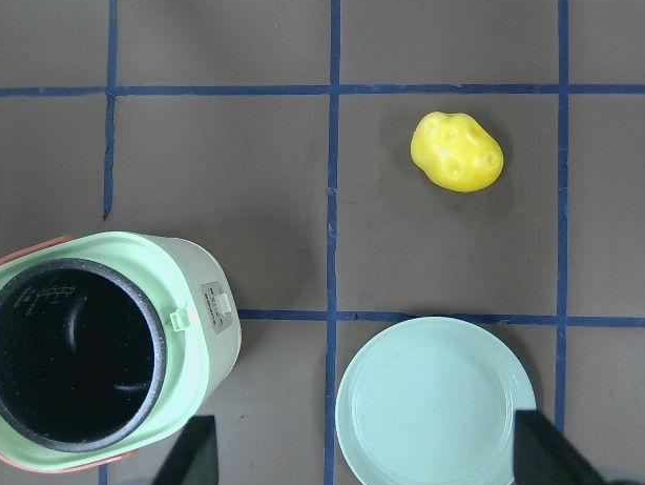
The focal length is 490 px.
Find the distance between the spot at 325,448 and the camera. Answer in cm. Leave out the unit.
52.0
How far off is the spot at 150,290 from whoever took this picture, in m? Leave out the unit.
0.367
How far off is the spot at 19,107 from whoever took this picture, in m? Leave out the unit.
0.545
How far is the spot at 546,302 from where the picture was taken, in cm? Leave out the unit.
50.7
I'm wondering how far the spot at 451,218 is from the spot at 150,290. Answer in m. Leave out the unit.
0.308
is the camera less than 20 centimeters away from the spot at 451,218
nope
